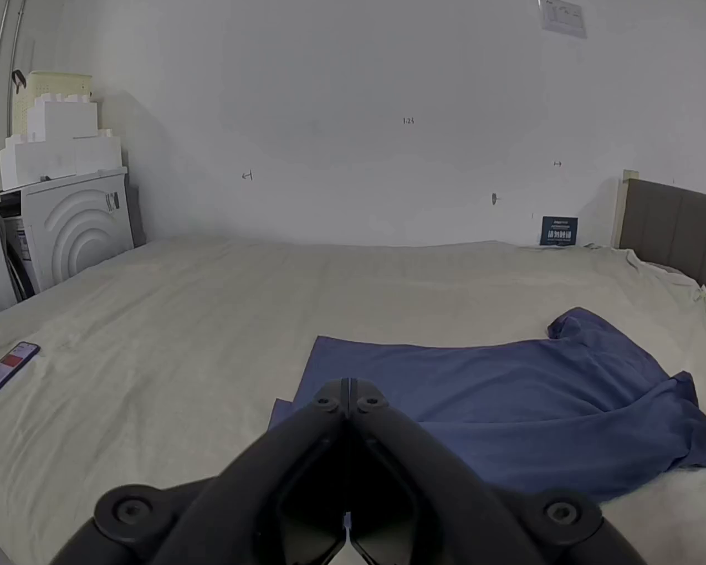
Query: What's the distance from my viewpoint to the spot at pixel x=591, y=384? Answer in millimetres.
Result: 379 millimetres
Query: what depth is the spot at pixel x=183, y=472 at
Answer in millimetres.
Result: 290 millimetres
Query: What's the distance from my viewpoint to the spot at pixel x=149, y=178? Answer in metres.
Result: 1.209 metres
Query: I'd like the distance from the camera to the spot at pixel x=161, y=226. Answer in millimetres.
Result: 1293 millimetres
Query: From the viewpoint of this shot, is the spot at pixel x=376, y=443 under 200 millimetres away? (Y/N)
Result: Y
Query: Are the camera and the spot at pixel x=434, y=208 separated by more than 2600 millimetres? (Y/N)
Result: N
